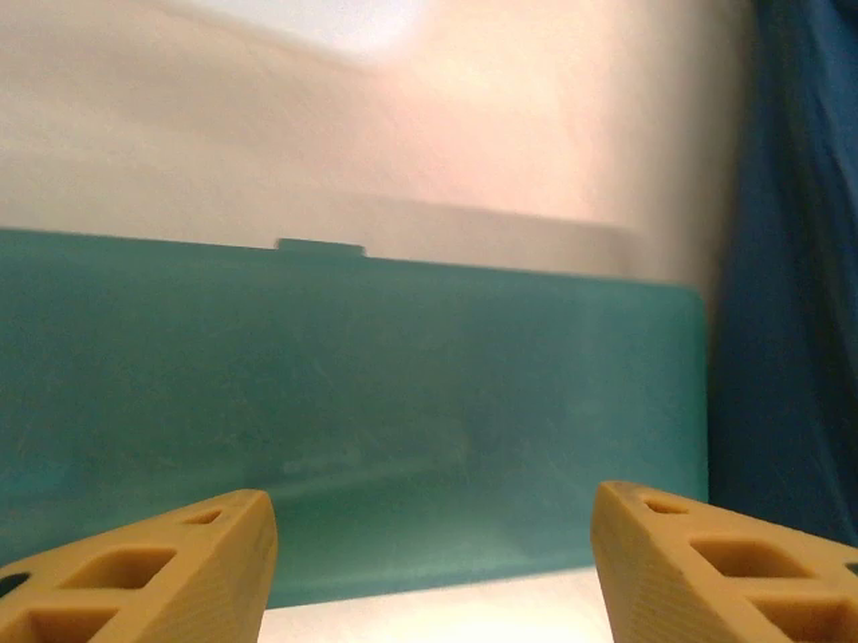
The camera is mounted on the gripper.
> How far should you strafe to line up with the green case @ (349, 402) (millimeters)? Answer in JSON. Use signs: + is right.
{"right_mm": -18}
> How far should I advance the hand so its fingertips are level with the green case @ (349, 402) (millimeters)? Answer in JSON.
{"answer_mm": 31}
